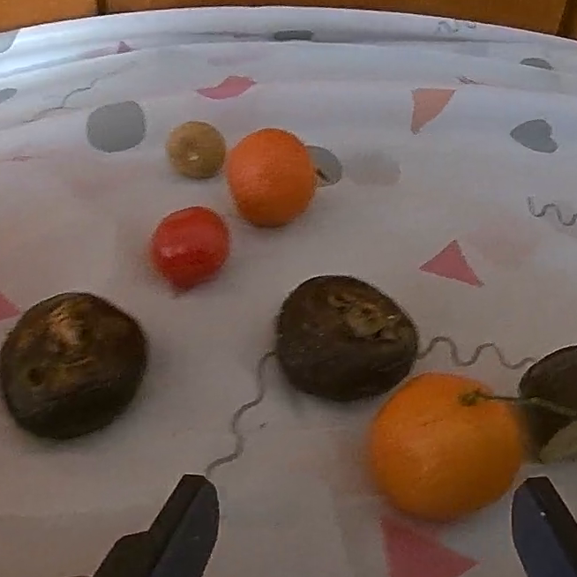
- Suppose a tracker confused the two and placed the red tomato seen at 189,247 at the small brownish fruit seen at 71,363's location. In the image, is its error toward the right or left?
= left
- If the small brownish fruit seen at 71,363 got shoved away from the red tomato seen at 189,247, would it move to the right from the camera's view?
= no
